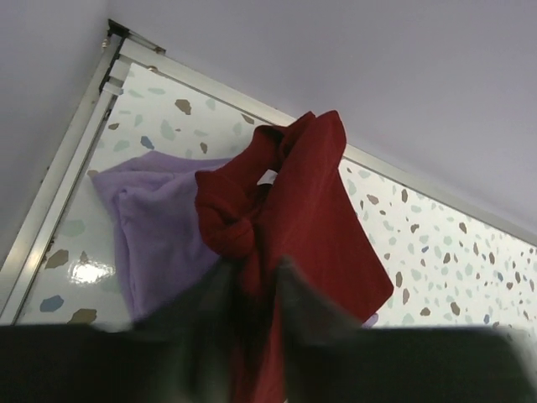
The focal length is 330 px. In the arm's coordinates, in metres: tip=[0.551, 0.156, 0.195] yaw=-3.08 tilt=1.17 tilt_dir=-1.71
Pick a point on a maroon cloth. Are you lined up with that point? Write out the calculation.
Maroon cloth: at (247, 228)
Spot straight below the gripper: (255, 258)
Gap right in the image ≈ -0.009 m
Gap up in the image ≈ 0.010 m
Image right, in the arm's axes = (cos(yaw), sin(yaw)) = (cos(-3.08), sin(-3.08)) = (-0.998, -0.062)
Image up, in the arm's axes = (-sin(yaw), cos(yaw)) = (0.062, -0.998)
Move = gap right × image right + gap up × image up = -0.009 × (-0.998, -0.062) + 0.010 × (0.062, -0.998) = (0.010, -0.009) m
Goal = tip + move = (0.551, 0.156) + (0.010, -0.009) = (0.561, 0.147) m
Length of the move = √(0.010² + (-0.009)²) = 0.013 m
Lined up (within 0.02 m)? 0.013 < 0.02, so yes
